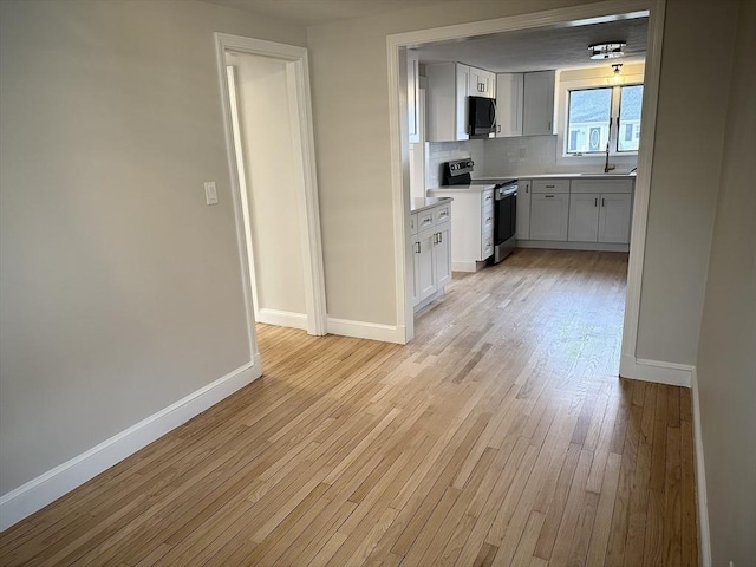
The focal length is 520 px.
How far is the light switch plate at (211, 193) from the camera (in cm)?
296.3
